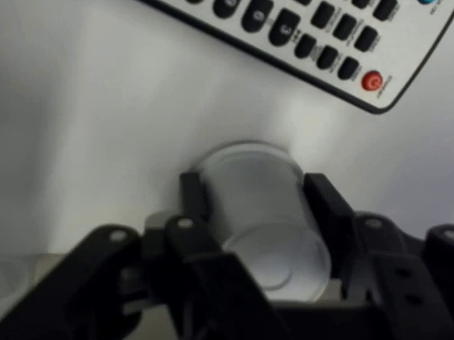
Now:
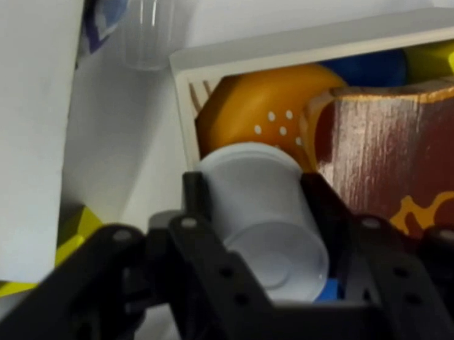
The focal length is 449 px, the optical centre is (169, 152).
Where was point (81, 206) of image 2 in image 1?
out of view
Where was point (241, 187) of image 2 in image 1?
moved
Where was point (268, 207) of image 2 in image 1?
moved
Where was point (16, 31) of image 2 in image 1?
out of view
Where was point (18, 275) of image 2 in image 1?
out of view
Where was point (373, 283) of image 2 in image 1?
on the gripper
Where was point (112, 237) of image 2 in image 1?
on the gripper
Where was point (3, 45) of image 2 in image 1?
out of view
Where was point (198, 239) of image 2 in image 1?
on the gripper
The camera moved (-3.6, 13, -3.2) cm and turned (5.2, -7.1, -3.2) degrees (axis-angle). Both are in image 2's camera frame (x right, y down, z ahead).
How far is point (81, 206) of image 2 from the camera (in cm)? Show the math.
Same point in image 1: out of view, so can't triangulate
Depth by eye: about 24.6 cm
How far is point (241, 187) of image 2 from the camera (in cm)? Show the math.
Same point in image 1: it moved, so can't triangulate
Depth by eye: about 14.8 cm
